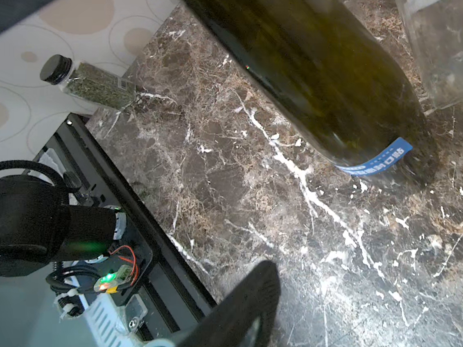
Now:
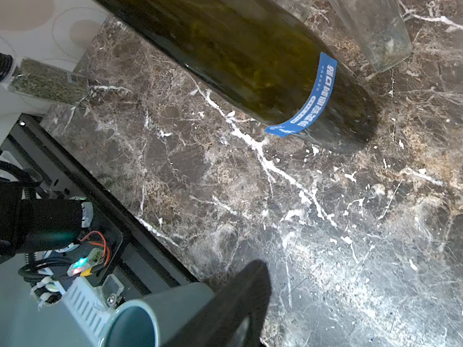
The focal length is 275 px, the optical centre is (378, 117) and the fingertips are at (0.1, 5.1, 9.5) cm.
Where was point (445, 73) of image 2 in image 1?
out of view
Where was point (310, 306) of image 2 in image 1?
out of view
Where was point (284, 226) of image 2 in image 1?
[325, 268]
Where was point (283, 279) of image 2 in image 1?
[319, 331]
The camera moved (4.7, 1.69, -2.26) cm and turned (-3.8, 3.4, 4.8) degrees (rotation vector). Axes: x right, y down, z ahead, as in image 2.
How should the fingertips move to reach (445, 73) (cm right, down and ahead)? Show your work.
Same point in image 1: out of view, so can't triangulate
Depth ≈ 31.5 cm
Right of the camera ≈ 7.6 cm
Down from the camera ≈ -4.7 cm
Offset = (right, down, depth) - fingertips = (7.6, -4.7, 31.5) - (0.1, 5.1, 9.5) = (7.5, -9.8, 22.0) cm
Between the fingers? no
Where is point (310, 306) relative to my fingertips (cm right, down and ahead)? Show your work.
Same point in image 1: out of view, so can't triangulate
Depth ≈ 28.7 cm
Right of the camera ≈ -7.1 cm
Down from the camera ≈ 18.5 cm
Offset = (right, down, depth) - fingertips = (-7.1, 18.5, 28.7) - (0.1, 5.1, 9.5) = (-7.2, 13.4, 19.2) cm
Between the fingers? no
